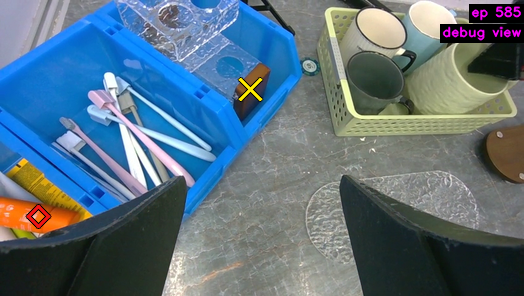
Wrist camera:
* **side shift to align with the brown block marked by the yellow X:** 17 millimeters to the left
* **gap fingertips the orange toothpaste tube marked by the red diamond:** 268 millimeters
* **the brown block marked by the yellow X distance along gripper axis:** 206 millimeters
